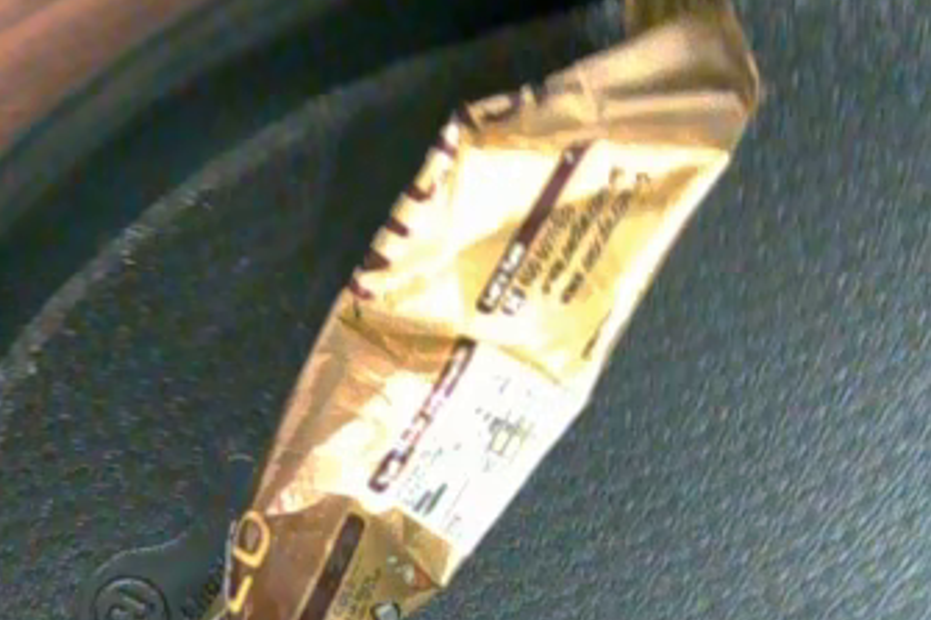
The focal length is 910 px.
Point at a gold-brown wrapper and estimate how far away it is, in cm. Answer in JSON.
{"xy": [482, 315], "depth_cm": 13.9}
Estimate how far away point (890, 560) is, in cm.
14.5
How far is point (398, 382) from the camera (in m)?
0.137
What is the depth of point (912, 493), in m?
0.144
